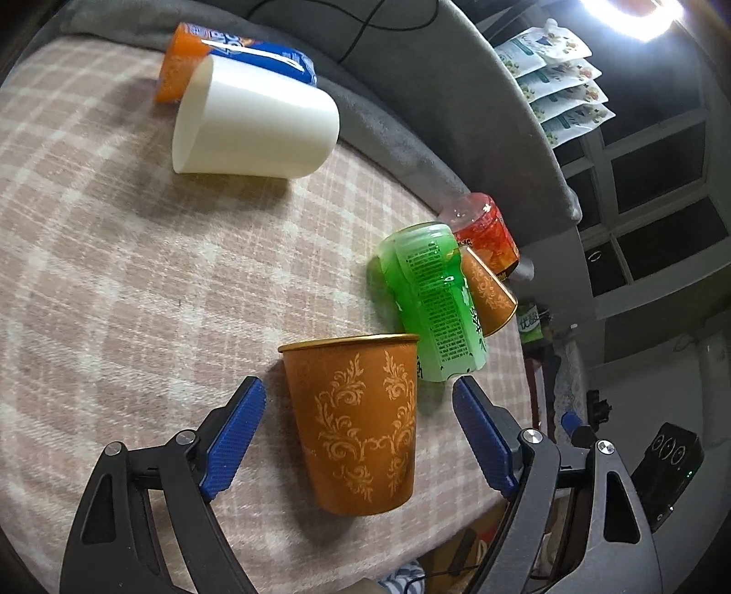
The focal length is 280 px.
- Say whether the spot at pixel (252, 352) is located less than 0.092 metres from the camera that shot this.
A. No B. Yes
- A. No
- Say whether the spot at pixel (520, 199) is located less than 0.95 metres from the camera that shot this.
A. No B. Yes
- B. Yes
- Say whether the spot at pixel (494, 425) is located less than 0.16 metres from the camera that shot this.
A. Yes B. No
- A. Yes
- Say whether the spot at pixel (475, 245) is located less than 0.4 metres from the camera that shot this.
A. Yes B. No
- A. Yes
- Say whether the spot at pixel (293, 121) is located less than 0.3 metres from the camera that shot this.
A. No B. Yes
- B. Yes
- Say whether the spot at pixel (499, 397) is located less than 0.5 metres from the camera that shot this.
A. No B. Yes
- B. Yes
